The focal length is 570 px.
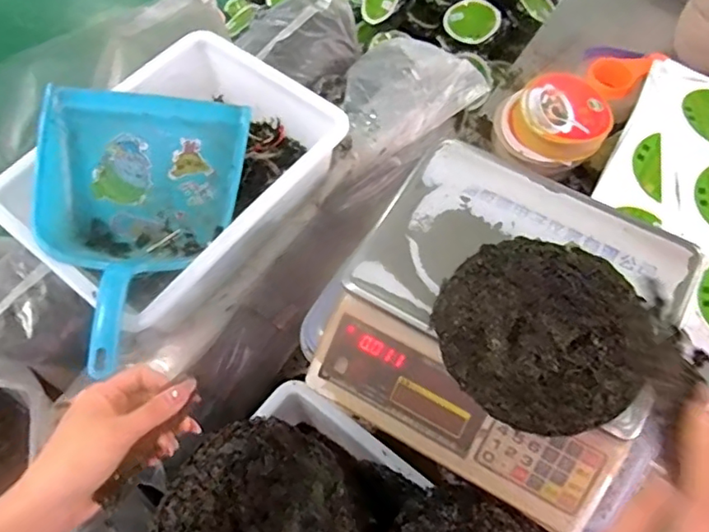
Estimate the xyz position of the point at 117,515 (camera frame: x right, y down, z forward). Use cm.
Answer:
(-27.9, 29.4, 68.7)

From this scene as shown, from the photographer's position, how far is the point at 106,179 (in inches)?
27.36

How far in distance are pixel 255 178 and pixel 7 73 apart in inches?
18.72

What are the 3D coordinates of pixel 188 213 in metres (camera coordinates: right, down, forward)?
(-0.202, -0.064, 0.707)

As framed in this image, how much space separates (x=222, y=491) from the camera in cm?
59.1

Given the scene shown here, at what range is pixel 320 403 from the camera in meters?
0.715

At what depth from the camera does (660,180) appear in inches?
33.72

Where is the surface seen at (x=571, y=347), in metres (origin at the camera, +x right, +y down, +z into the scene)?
(0.205, 0.077, 0.537)

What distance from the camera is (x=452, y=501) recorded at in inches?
23.37

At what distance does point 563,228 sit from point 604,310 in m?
0.102

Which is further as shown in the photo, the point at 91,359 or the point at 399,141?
the point at 399,141

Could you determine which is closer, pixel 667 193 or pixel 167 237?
pixel 167 237

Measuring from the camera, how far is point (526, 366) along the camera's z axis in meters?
0.529

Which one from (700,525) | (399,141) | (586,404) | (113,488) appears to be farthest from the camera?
(399,141)

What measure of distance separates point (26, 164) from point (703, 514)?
0.707 meters

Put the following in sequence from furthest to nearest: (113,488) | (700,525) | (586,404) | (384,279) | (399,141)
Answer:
(399,141), (384,279), (586,404), (113,488), (700,525)

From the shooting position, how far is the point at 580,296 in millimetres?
554

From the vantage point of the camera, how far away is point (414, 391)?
59.5 centimetres

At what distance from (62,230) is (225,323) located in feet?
0.704

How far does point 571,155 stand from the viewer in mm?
849

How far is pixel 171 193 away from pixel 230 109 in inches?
4.97

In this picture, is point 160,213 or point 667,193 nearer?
point 160,213

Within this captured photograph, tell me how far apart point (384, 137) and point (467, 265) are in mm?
288
